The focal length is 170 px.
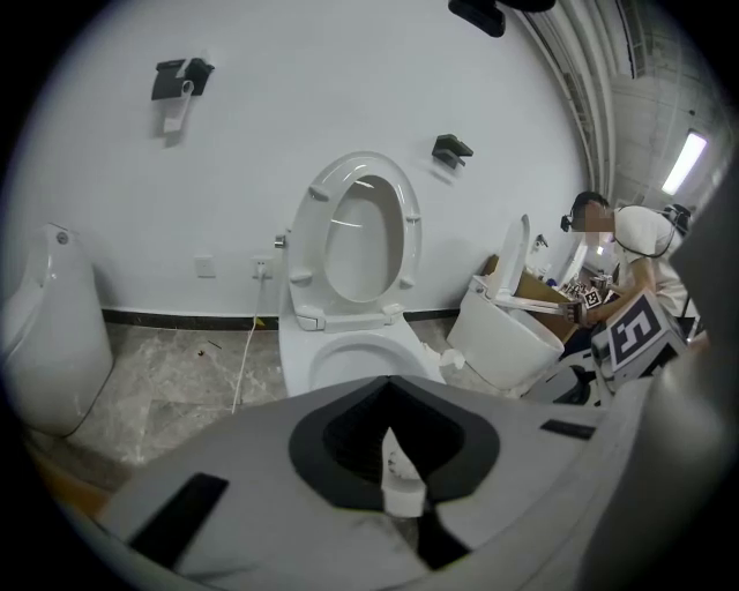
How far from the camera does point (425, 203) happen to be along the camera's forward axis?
0.774 metres

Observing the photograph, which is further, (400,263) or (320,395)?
(400,263)

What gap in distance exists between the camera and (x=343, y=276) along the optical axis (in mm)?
445

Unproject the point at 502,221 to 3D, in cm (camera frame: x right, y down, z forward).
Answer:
(91.0, -52.3, 107.3)

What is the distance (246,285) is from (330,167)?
23.70 inches

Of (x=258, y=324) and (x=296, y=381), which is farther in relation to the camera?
(x=258, y=324)

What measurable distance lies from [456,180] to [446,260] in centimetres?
46.8

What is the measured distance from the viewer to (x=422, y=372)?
0.414 metres

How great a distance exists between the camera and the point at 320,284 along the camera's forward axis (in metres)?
0.381

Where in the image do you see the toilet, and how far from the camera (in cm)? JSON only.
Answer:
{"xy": [352, 301], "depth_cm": 42.3}

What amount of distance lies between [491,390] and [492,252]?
993 mm

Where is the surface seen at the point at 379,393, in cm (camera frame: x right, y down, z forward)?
(0.0, 5.8, 9.1)

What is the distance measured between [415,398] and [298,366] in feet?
1.042

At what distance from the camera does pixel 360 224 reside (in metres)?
0.430

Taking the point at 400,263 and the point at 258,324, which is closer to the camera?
the point at 400,263

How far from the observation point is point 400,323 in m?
0.545

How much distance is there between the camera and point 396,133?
0.544 meters

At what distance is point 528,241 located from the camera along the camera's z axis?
0.895 meters
